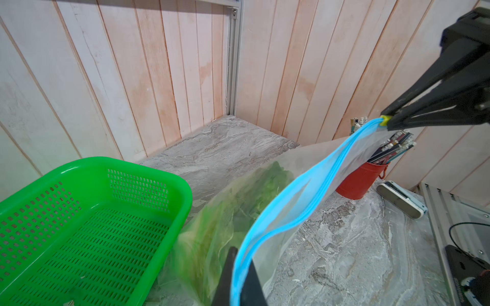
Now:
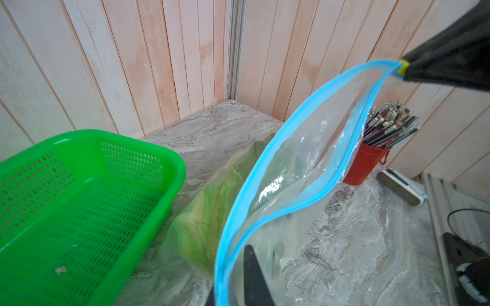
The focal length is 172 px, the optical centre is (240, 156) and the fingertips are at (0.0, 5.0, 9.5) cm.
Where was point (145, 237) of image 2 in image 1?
[157, 266]
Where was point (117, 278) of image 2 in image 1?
out of view
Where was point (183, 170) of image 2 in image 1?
[189, 195]
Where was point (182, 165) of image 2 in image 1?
[188, 191]
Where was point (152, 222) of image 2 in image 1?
[163, 250]
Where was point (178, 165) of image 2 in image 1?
[184, 191]
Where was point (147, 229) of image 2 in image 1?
[159, 258]
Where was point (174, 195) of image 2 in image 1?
[182, 221]
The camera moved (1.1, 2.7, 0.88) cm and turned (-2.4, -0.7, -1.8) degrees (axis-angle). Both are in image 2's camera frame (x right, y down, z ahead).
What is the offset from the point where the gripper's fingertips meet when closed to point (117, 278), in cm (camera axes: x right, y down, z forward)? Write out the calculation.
In image 1: out of view, so can't triangulate
Estimated depth ≈ 18.5 cm
Right of the camera ≈ -13.3 cm
Down from the camera ≈ 12.4 cm
From the fingertips = (right, down, depth) - fingertips = (-13.3, 12.4, 18.5) - (0.0, 5.0, 9.5) = (-13.3, 7.4, 9.0) cm
Between the fingers? no
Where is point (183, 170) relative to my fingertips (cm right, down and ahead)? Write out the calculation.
In image 1: (189, 195)
Lens distortion: small, but non-square pixels can throw off triangulation
Estimated depth ≈ 29.4 cm
Right of the camera = (x - centre x) · depth / focal length = (183 - 240) · 29.4 / 172 = -9.7 cm
Down from the camera = (y - centre y) · depth / focal length = (170 - 156) · 29.4 / 172 = 2.4 cm
From the fingertips = (right, down, depth) - fingertips = (-9.7, 2.4, 29.4) - (0.0, 5.0, 9.5) = (-9.7, -2.6, 19.9) cm
Between the fingers? no
